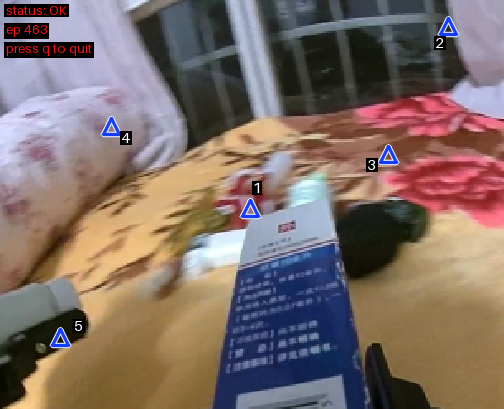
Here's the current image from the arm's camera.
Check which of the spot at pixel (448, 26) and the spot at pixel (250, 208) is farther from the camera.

spot at pixel (448, 26)

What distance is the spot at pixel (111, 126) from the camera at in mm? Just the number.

700

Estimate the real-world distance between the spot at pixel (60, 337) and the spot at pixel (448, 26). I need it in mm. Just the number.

880

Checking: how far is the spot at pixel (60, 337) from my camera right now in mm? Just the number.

156

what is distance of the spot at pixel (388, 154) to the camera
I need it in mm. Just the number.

470

